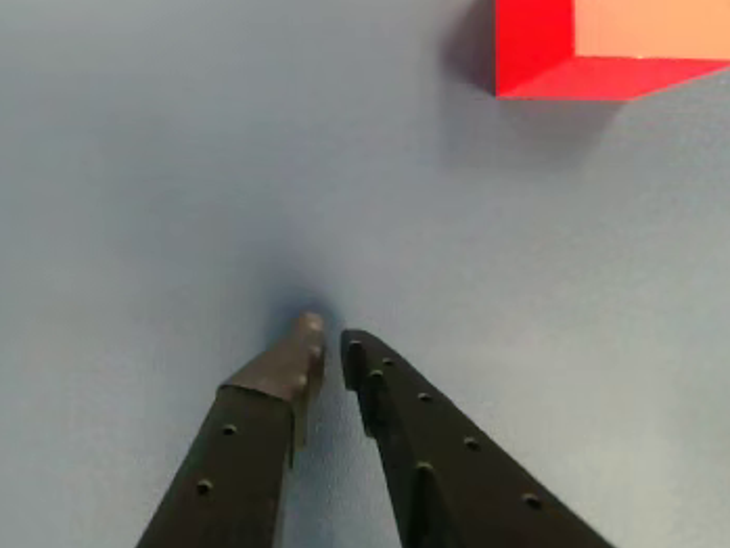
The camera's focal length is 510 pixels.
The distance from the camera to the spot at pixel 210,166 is 6 inches.
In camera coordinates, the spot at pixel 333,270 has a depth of 6 inches.
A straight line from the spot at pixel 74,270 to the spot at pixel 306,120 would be 3 inches long.
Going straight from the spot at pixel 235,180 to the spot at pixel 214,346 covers 2 inches.
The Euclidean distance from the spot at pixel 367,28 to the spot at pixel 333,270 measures 3 inches.
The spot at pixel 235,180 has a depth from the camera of 6 inches.
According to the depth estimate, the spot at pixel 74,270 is 5 inches from the camera.
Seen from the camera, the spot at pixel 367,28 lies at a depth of 6 inches.
